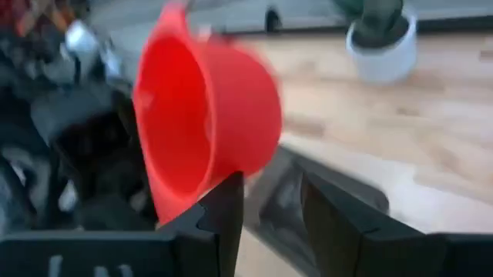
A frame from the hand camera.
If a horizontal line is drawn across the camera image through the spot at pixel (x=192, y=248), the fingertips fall above it.
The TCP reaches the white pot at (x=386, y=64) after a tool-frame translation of 199 millimeters right, 32 millimeters up and 303 millimeters forward.
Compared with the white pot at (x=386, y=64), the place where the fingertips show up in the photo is lower.
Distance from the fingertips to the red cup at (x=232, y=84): 46 millimeters.
